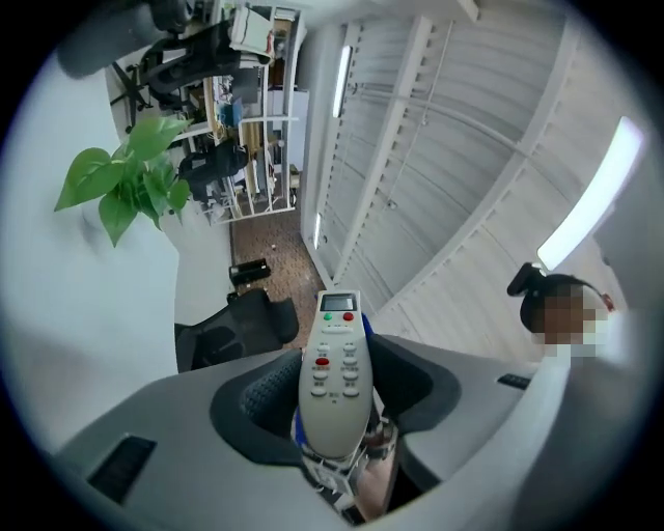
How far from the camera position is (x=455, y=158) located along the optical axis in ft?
3.968

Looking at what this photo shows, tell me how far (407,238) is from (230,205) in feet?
9.798

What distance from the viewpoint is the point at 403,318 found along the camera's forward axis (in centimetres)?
253.5

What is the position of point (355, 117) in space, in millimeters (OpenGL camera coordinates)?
(358, 2492, -2093)

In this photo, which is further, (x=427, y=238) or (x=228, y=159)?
(x=427, y=238)

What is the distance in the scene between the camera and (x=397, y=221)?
2203 mm

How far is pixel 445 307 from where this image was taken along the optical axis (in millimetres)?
1769

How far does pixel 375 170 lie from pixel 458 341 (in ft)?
8.722

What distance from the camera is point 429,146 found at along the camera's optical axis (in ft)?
4.605

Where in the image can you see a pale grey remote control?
[334,376]

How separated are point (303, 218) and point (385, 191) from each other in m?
2.921

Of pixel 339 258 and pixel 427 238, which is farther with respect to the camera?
pixel 339 258

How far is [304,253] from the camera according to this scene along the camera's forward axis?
4.882 metres

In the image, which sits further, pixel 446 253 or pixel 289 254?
pixel 289 254

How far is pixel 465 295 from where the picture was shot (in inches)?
59.18

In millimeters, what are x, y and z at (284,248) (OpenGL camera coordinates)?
(-1554, 473, -4783)

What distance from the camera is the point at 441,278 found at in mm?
1758

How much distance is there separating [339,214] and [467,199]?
2.592 metres
